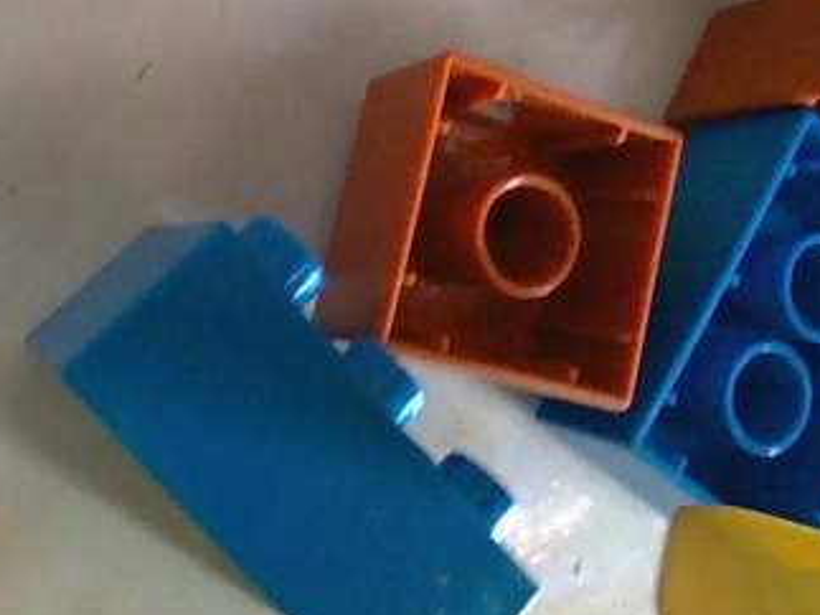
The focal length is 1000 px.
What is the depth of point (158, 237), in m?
0.10
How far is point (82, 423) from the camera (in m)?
0.11
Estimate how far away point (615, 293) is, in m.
0.11
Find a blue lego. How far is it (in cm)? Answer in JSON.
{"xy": [270, 428], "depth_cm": 8.6}
